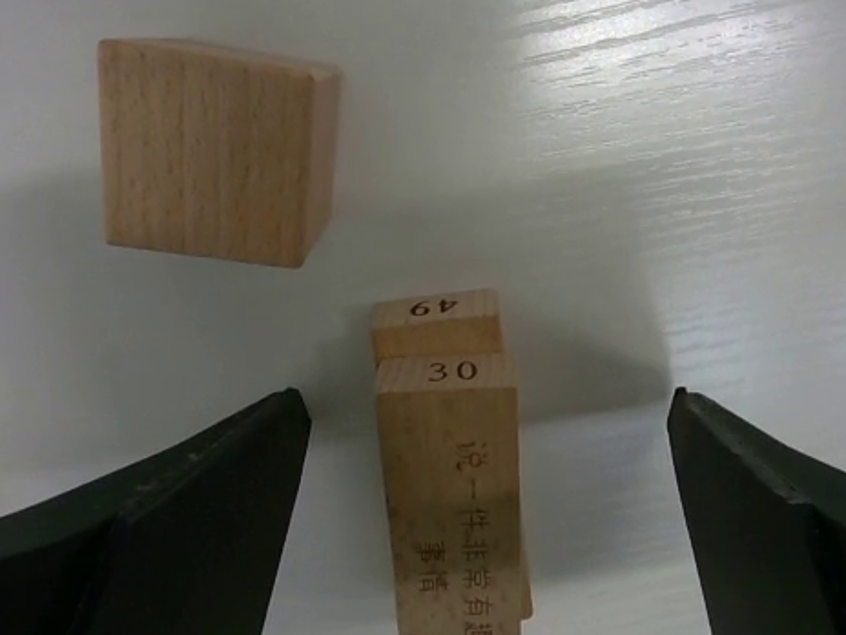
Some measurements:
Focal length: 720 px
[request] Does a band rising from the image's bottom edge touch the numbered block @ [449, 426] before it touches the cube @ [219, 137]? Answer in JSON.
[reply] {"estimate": "yes"}
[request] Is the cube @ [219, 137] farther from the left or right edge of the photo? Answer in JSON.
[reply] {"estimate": "right"}
